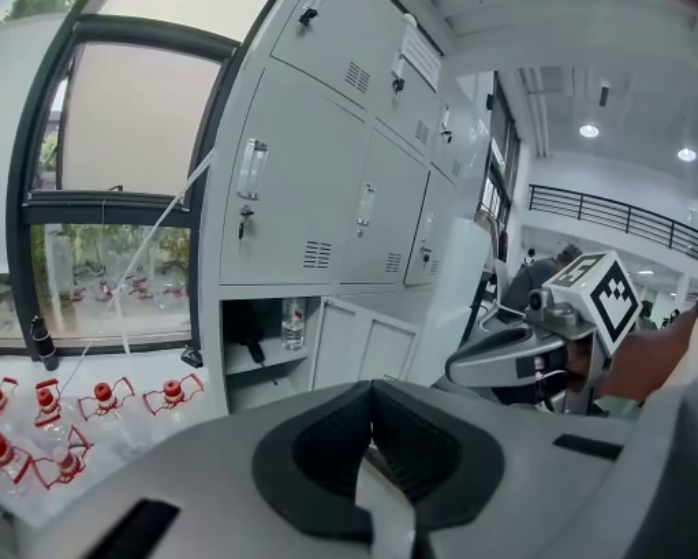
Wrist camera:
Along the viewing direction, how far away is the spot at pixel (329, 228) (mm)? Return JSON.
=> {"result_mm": 493}
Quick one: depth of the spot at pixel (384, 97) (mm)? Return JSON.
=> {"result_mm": 459}
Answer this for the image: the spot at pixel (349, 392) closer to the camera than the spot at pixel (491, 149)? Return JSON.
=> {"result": true}
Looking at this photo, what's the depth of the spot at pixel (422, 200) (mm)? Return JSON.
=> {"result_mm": 690}
